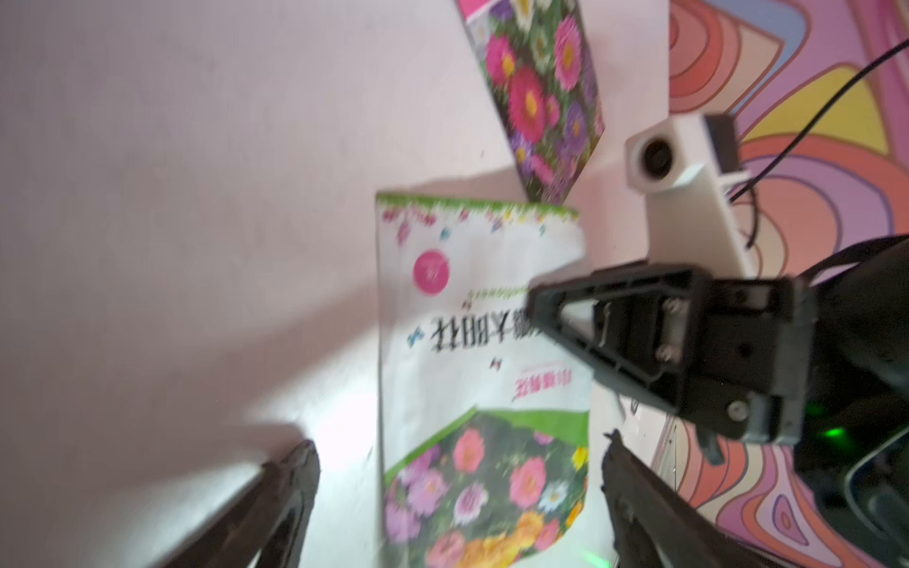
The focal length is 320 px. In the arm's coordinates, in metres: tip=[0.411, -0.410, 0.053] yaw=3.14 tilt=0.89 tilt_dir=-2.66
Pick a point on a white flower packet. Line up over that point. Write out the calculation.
White flower packet: at (457, 374)
Going straight down, the gripper lands at: (393, 420)
Offset right in the picture ≈ 0.027 m
Offset up in the picture ≈ 0.010 m
Picture right, in the arm's axes = (cos(yaw), sin(yaw)) = (cos(3.14), sin(3.14)) = (-1.000, 0.002)
Picture up, in the arm's axes = (-sin(yaw), cos(yaw)) = (-0.002, -1.000)
Move = offset right × picture right + offset up × picture up = 0.027 × (-1.000, 0.002) + 0.010 × (-0.002, -1.000) = (-0.027, -0.010) m
Target = tip + move = (0.411, -0.410) + (-0.027, -0.010) = (0.384, -0.420) m
Length of the move = √((-0.027)² + (-0.010)²) = 0.029 m
Lined up before the move (within 0.02 m)? 0.029 ≥ 0.02, so no
